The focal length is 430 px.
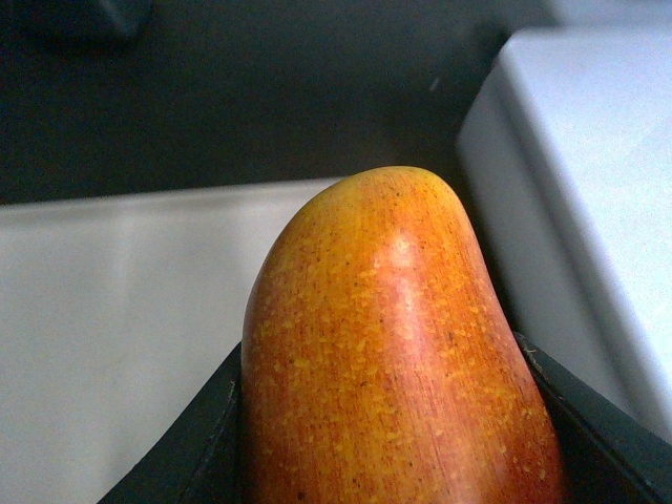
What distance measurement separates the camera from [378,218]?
0.076 m

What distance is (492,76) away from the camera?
0.763ft

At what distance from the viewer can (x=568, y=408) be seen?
0.246 feet

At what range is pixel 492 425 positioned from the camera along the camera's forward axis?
2.57 inches

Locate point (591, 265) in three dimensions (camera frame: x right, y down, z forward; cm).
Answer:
(10.0, 0.2, 17.1)

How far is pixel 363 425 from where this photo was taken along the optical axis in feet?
0.203

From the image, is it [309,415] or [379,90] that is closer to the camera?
[309,415]

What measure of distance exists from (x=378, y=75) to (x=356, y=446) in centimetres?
32.6

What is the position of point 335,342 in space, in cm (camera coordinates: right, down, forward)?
(-0.2, 1.3, 6.7)

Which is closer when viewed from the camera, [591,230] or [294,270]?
[294,270]

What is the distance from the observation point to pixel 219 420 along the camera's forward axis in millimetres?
72

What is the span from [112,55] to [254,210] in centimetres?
18.8

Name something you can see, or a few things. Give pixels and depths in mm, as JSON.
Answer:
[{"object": "mango", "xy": [398, 347], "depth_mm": 66}]

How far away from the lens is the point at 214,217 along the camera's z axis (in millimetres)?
266

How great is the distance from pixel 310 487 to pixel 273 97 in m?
0.305

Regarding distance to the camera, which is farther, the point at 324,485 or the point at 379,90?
the point at 379,90

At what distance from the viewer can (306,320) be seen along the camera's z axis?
70 mm

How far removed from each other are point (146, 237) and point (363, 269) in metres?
0.224
